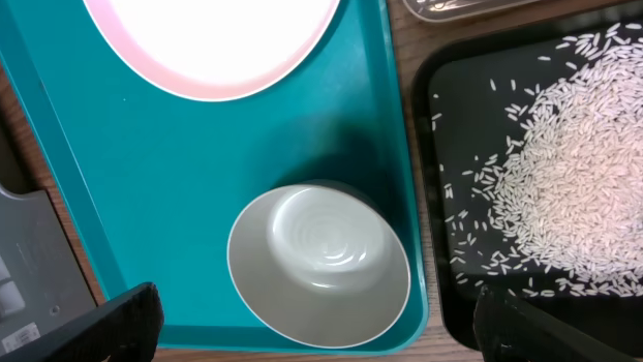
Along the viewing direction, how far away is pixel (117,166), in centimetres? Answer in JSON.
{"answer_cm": 28.7}

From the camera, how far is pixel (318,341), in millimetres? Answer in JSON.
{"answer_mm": 232}

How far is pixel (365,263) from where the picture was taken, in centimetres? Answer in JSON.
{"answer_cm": 25.3}

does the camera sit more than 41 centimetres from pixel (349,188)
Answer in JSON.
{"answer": false}

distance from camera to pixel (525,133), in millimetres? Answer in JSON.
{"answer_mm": 200}

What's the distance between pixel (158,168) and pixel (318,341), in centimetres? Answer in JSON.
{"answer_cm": 18.6}

